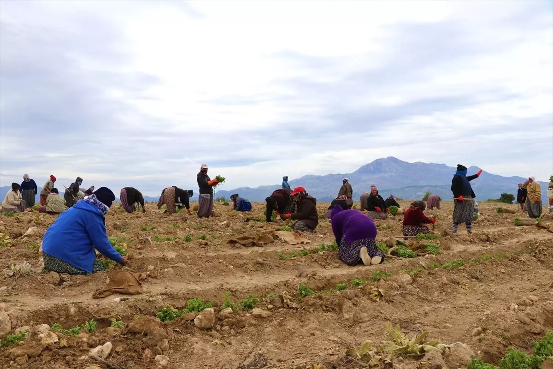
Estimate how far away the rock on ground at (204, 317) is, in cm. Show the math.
Edges: (205, 308), (205, 329)
Actual size ≈ 21.2 cm
Size in pixels = 329 - 308 = 21 px
Focal length ≈ 450 px
Depth = focal length · actual size / size in pixels = 450 · 21.2 / 21 = 454.3 cm
